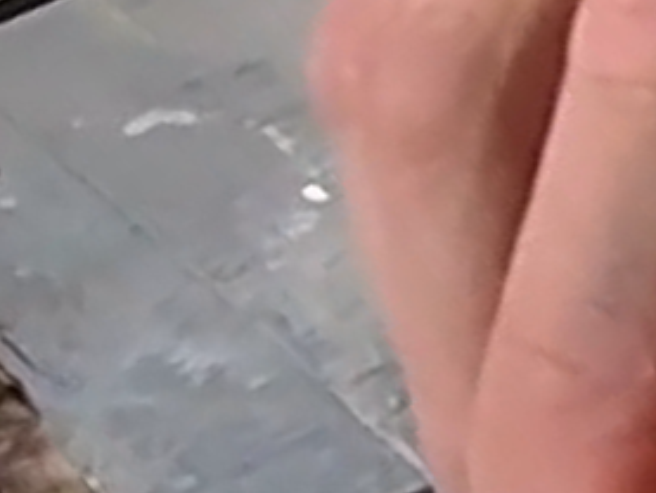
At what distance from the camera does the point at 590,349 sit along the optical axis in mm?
128

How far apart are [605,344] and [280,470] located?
1.722 meters

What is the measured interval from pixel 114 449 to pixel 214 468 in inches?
4.04

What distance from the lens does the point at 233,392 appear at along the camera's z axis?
1915mm

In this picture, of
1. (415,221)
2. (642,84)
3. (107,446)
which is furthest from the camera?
(107,446)

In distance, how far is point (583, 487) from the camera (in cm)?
12.8

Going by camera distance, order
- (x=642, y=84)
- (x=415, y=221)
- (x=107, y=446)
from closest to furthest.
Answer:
1. (x=642, y=84)
2. (x=415, y=221)
3. (x=107, y=446)

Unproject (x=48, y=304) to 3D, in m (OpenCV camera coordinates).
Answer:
(-0.305, 0.063, 2.052)

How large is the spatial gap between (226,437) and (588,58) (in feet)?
5.755

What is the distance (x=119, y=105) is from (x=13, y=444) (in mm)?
1775

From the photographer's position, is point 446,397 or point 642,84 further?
point 446,397

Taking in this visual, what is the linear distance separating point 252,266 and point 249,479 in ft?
1.111

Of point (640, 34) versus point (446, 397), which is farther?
point (446, 397)

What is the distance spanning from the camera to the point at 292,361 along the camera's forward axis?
1.957 metres

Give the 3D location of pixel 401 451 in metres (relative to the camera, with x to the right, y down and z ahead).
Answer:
(0.072, 0.202, 1.867)

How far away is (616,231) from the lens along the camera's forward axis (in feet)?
0.420

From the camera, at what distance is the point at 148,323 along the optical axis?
2.032 metres

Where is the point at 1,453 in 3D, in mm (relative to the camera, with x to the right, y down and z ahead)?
(-102, 65, 589)

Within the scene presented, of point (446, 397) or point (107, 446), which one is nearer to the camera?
point (446, 397)

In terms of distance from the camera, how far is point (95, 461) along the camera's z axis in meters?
1.842

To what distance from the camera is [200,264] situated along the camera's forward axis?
2.109m

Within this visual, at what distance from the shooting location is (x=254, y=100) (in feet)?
7.687

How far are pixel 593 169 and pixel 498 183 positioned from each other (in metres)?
0.016
